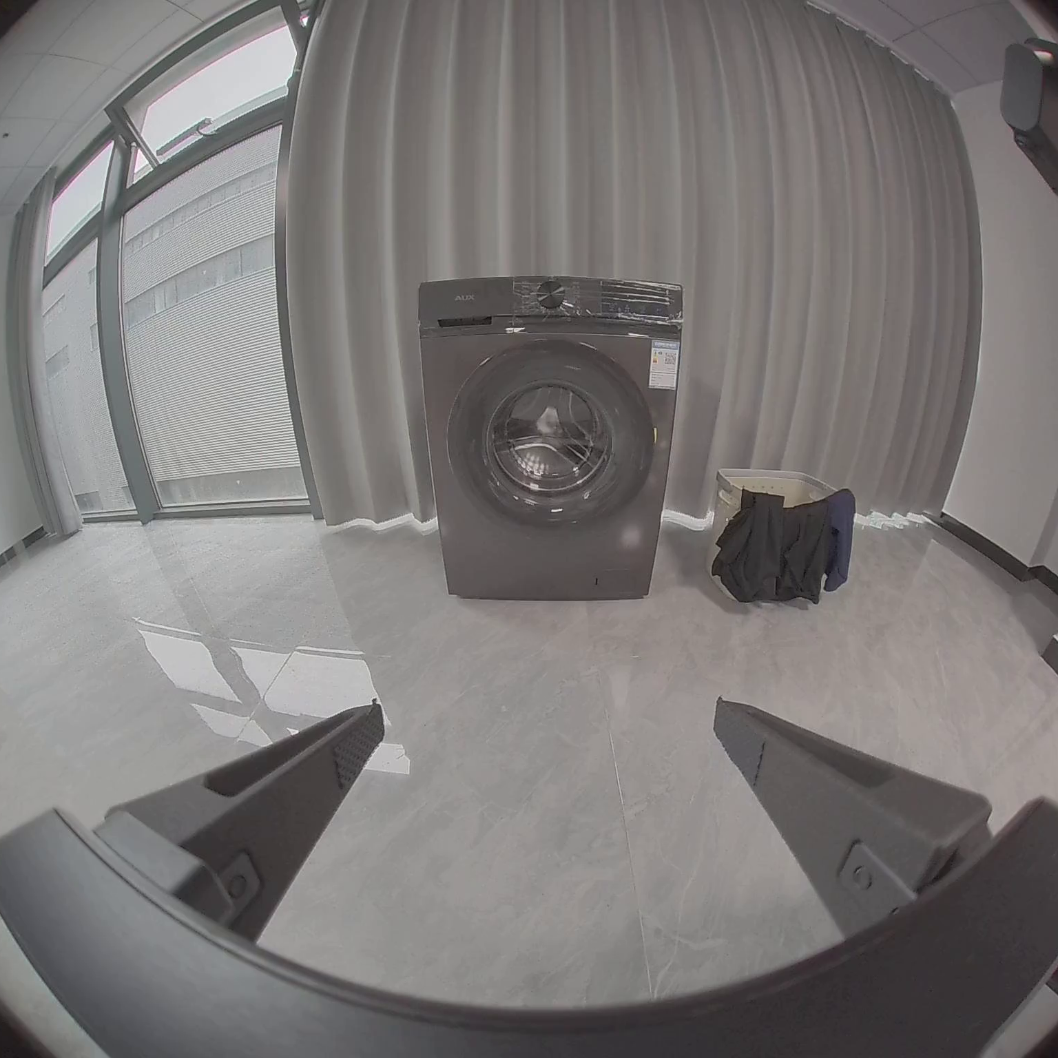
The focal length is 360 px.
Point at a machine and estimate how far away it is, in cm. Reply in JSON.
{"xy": [549, 376], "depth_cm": 75.9}
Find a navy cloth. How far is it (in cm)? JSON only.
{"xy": [842, 501], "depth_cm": 83.5}
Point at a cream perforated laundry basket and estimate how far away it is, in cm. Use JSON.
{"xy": [792, 486], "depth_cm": 107.9}
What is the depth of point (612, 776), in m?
0.562
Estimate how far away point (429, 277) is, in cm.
108.5
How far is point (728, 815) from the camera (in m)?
0.467
